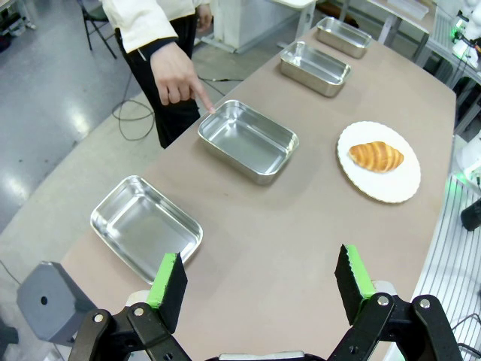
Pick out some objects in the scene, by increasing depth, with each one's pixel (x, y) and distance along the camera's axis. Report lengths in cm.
1. rectangular metal tray: [138, 223]; 48.2 cm
2. white plate: [397, 186]; 54.8 cm
3. croissant: [376, 156]; 54.8 cm
4. rectangular metal tray: [257, 146]; 58.2 cm
5. black cup: [470, 216]; 64.3 cm
6. rectangular metal tray: [310, 67]; 73.5 cm
7. rectangular metal tray: [343, 37]; 84.3 cm
8. black chair: [96, 14]; 174.4 cm

